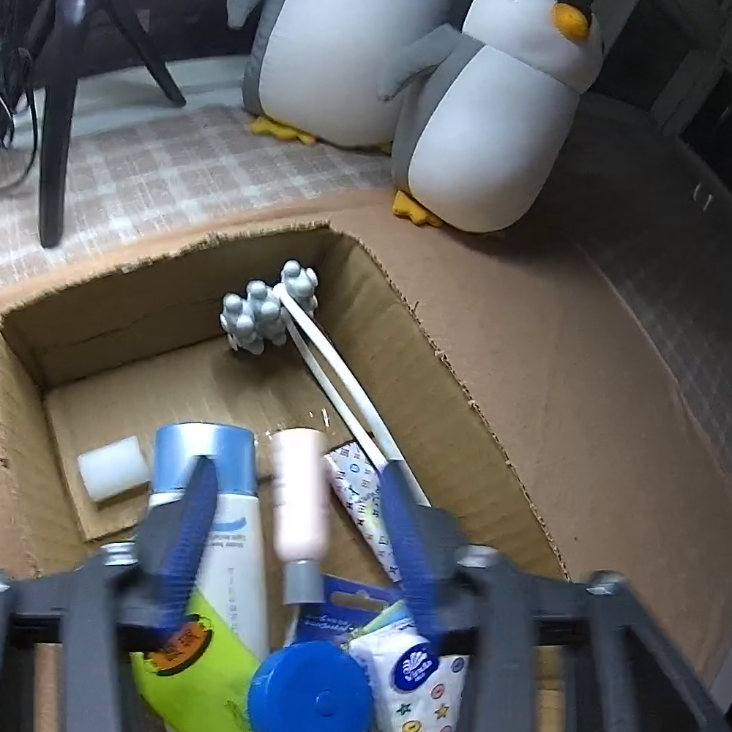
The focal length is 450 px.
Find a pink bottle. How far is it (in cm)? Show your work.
Pixel: (300, 495)
Opposite edges: (273, 517), (328, 516)
Span in the image = √((328 - 273)² + (517 - 516)²) = 55 px
Real span ≈ 2.3 cm
Distance = focal length · real span / span in the image = 450 · 2.3 / 55 = 18.8 cm
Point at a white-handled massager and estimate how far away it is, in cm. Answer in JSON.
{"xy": [274, 308], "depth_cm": 19.8}
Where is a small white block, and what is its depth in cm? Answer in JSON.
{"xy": [111, 465], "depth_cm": 17.7}
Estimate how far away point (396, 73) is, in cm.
25.4
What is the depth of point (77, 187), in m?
0.286
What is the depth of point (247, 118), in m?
0.365
